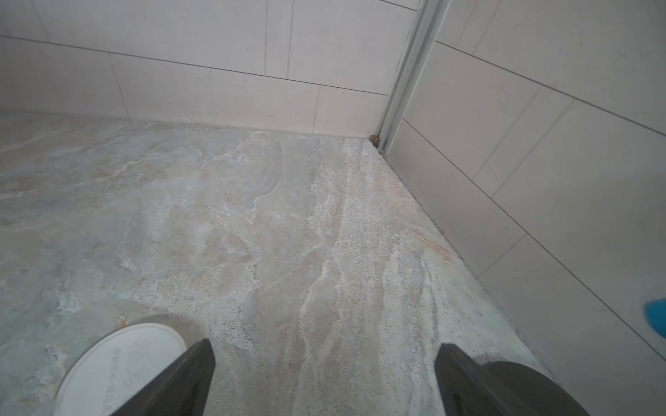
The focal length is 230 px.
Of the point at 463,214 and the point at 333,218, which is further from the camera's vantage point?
the point at 463,214

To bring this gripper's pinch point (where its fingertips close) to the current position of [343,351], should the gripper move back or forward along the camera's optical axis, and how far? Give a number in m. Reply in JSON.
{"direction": "forward", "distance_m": 0.090}

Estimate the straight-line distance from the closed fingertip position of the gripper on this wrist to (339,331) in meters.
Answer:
0.11

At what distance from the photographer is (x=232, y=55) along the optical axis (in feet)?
1.19

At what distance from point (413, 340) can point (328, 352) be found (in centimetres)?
7.7

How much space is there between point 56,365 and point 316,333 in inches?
6.62

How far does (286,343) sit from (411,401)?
100mm

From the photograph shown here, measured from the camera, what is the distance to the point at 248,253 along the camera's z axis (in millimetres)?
230

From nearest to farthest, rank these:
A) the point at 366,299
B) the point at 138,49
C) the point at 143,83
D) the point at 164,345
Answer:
the point at 164,345, the point at 366,299, the point at 138,49, the point at 143,83

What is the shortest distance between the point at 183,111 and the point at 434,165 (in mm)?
424

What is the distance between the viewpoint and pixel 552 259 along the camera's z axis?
24.0 cm

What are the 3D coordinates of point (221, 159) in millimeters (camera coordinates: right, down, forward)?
(-142, -79, 327)

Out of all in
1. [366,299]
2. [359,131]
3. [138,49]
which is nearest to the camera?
[366,299]

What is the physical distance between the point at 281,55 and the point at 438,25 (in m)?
0.25

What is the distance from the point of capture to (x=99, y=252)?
0.20m

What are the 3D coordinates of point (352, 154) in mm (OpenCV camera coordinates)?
(53, -110, 417)

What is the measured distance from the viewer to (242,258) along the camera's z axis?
22.5 centimetres

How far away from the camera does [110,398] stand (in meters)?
0.14

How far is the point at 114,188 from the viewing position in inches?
10.01

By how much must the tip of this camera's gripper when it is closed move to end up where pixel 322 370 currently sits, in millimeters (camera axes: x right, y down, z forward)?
(-1, 53, 77)

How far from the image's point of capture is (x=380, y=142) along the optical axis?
0.49 m

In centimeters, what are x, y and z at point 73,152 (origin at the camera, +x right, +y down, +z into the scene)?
(-30.1, -7.8, 28.1)

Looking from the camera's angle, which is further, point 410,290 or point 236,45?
point 236,45

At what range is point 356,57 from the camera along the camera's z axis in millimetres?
415

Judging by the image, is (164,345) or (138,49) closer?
(164,345)

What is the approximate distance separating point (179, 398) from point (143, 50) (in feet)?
1.42

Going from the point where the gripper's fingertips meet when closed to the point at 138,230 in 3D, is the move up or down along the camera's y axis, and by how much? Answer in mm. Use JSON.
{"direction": "up", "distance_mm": 43}
